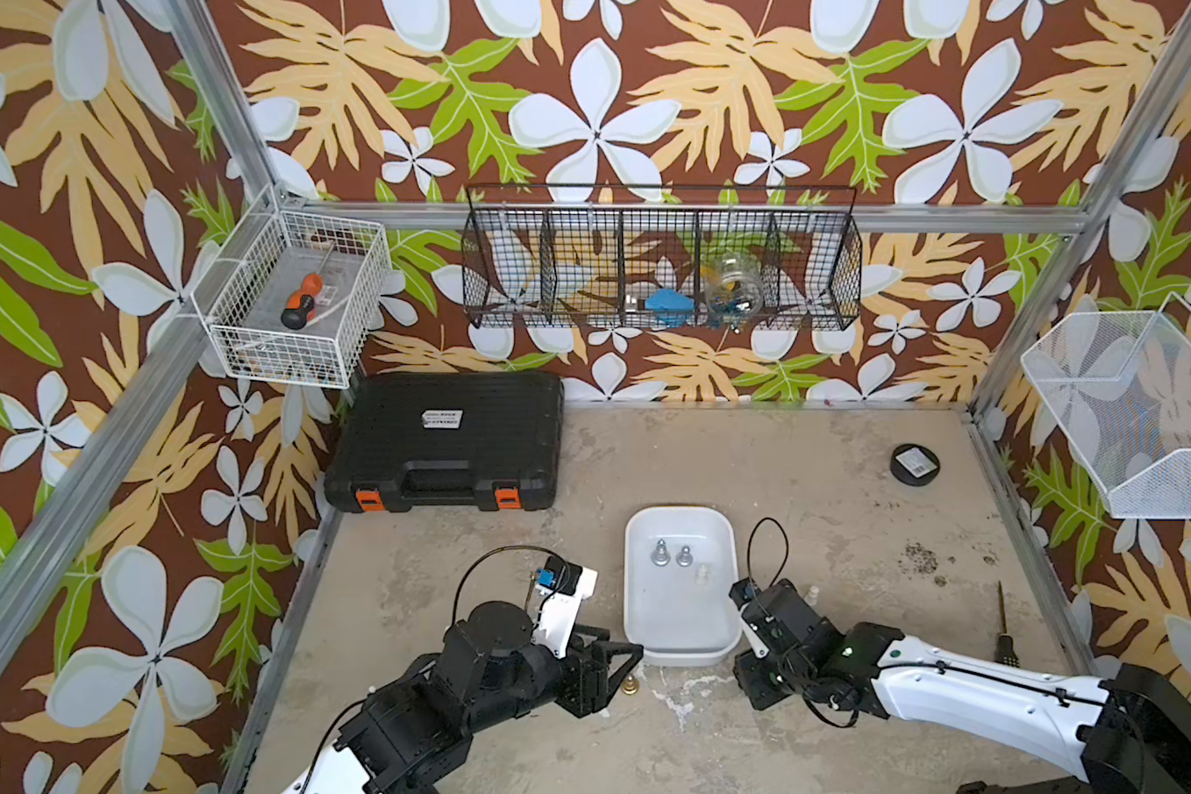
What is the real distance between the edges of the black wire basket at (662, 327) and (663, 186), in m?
0.209
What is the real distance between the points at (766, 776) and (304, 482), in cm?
83.9
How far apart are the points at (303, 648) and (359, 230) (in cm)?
61.6
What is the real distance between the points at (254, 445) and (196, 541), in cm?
17.9
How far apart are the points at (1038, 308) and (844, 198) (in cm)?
42.1
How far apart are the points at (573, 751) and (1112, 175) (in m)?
1.078
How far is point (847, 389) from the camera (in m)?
1.257
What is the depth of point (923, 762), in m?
0.832
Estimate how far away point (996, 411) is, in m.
1.239
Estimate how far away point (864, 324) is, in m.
1.129
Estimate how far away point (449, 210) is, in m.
0.942
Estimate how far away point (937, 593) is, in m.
0.988
